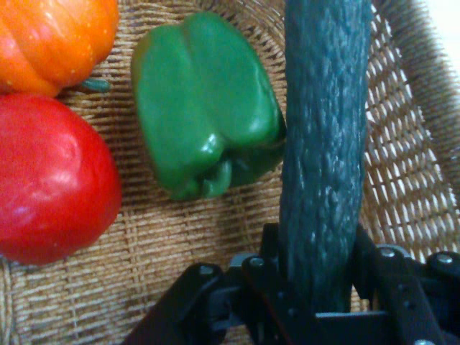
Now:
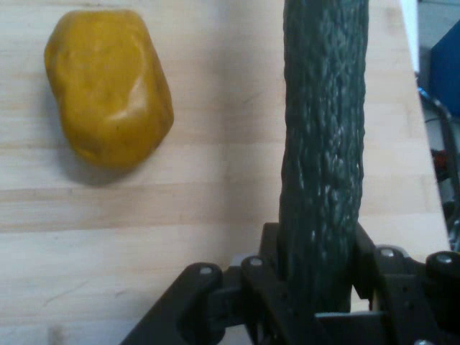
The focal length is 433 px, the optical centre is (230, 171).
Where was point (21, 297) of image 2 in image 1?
out of view
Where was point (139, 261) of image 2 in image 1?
out of view
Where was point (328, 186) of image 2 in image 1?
moved
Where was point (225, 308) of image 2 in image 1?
moved
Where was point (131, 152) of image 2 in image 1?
out of view
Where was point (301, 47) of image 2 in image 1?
moved
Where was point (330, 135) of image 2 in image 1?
moved
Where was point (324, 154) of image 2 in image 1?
moved
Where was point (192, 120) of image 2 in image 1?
out of view
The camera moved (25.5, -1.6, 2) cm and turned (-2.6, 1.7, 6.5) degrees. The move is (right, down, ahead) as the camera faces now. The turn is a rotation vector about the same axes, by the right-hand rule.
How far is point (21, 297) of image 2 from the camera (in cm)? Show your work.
Same point in image 1: out of view, so can't triangulate
Depth by eye ≈ 22.9 cm
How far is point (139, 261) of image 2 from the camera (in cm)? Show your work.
Same point in image 1: out of view, so can't triangulate
Depth by eye ≈ 23.8 cm
